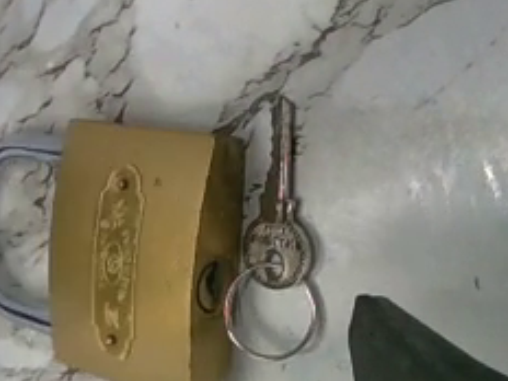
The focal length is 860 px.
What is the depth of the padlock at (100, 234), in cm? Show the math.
Actual size ≈ 6.5 cm
Endpoints: (89, 371), (109, 123)
Size in the image = √((109 - 89)² + (371 - 123)²) = 249 px
Distance from the camera = focal length × actual size / size in the image = 860 × 6.5 / 249 = 22.4 cm
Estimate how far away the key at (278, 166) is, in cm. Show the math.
Actual size ≈ 4.4 cm
Endpoints: (278, 99), (278, 287)
Size in the image = 287 - 99 = 188 px
Distance from the camera = focal length × actual size / size in the image = 860 × 4.4 / 188 = 20.1 cm
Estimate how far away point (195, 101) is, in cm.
21.4
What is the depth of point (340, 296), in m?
0.19
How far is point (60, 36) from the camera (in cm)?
24.4
